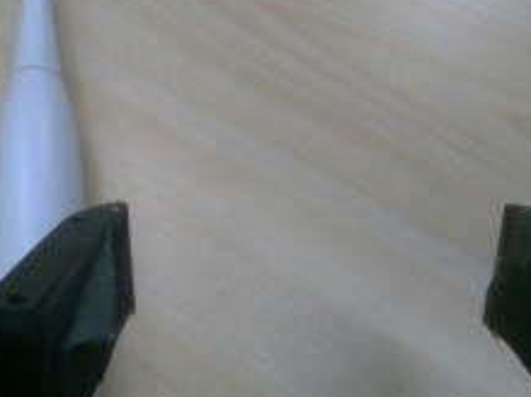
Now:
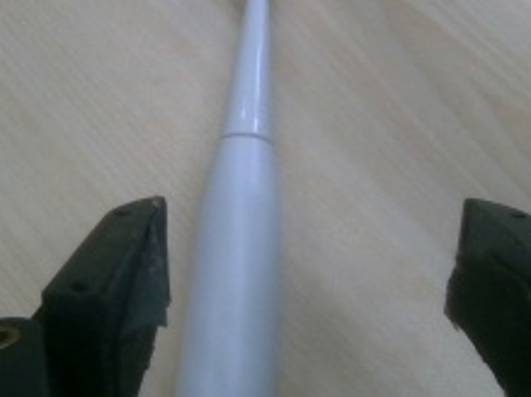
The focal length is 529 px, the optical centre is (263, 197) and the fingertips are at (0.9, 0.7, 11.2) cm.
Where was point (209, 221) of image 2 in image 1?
[2, 147]
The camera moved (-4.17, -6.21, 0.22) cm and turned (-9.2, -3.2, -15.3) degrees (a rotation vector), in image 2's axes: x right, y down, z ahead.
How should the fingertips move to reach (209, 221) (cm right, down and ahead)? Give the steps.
In image 1: (2, 147)
Lens distortion: small
Without the rotation = (2, 147) rotated by (9.2, 3.2, 15.3) degrees = (62, -3)
Shift in y = -3 - 221 = -224 px
Pixels from centre = -3 - 197 = -200 px
Depth = (focal length * move down - pixels from centre * move ahead) / shift = (529 * (-6.21) - (-200) * 0.22) / (-224) = (-3285.09 - (-44)) / (-224) = -3241.09 / (-224) = 14.5 cm
Right of the camera = (x - centre x) * depth / focal length = (209 - 263) * 14.5 / 529 = -1.5 cm
Down from the camera = (y - centre y) * depth / focal length = (221 - 197) * 14.5 / 529 = 0.7 cm
Offset = (right, down, depth) - fingertips = (-1.5, 0.7, 14.5) - (0.9, 0.7, 11.2) = (-2.4, 0.0, 3.3) cm
Between the fingers? no
